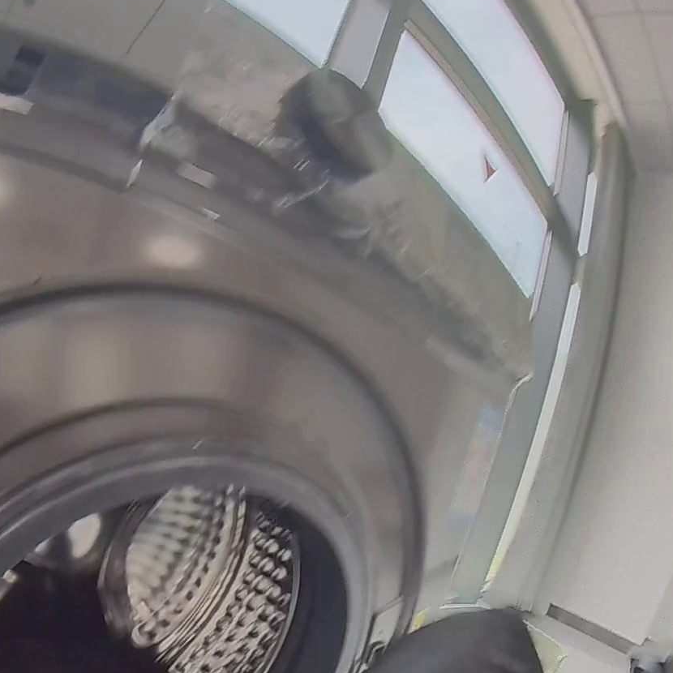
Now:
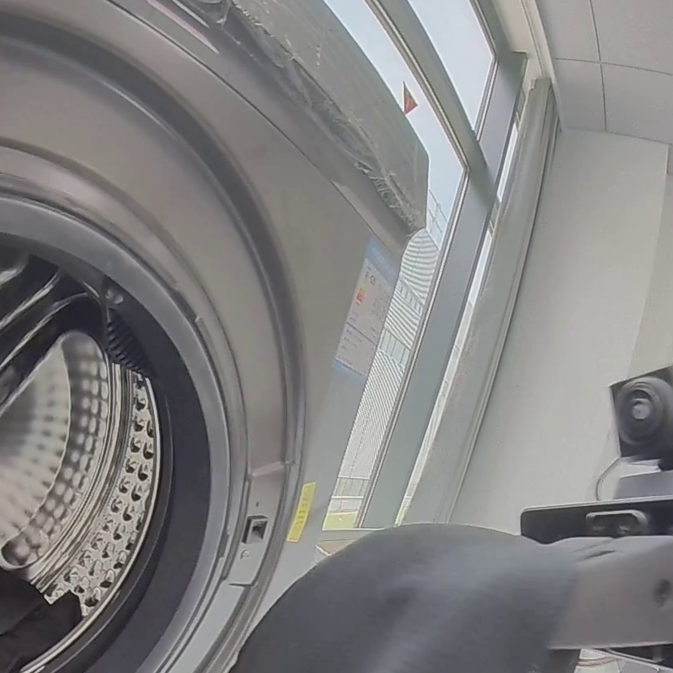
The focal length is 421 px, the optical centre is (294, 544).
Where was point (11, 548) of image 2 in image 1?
[144, 626]
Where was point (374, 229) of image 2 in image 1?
[486, 391]
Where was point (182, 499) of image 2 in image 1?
[315, 630]
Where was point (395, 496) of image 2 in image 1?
[483, 563]
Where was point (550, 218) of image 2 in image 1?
[635, 268]
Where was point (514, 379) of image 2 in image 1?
[605, 436]
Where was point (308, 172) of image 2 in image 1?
[435, 368]
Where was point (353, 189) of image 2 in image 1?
[470, 366]
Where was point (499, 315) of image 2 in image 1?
[588, 372]
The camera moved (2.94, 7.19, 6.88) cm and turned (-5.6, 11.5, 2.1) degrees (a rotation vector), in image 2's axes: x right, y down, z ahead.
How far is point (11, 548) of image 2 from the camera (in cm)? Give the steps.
Match in image 1: (144, 626)
Lens distortion: too large to triangulate
Estimated depth ~ 44.9 cm
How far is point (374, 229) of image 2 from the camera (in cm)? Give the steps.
Match in image 1: (486, 391)
Lens distortion: too large to triangulate
Estimated depth ~ 27.3 cm
